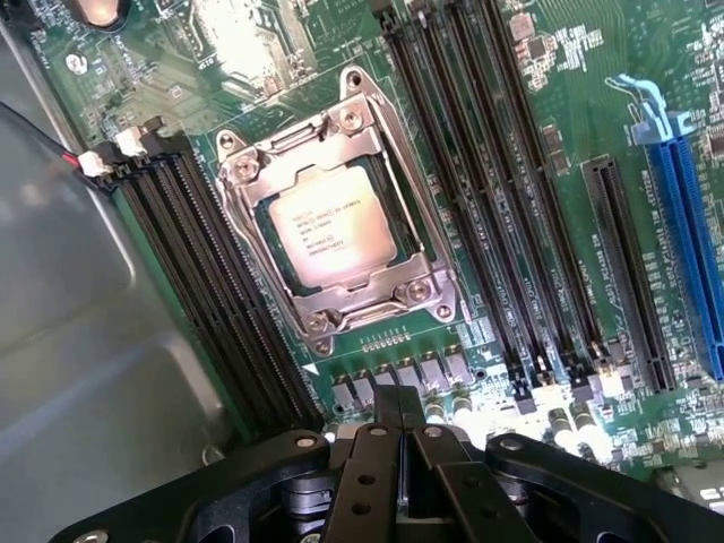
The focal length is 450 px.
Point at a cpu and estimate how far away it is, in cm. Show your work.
Position in the image: (330, 232)
Edge pixels: (283, 247), (380, 203)
Apparent span = sqrt((380 - 283)^2 + (247 - 203)^2) = 107 px
Real span ≈ 4.3 cm
Depth = focal length * real span / apparent span = 450 * 4.3 / 107 = 18.1 cm
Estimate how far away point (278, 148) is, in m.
0.169
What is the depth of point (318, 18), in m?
0.157
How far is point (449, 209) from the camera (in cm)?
16.6
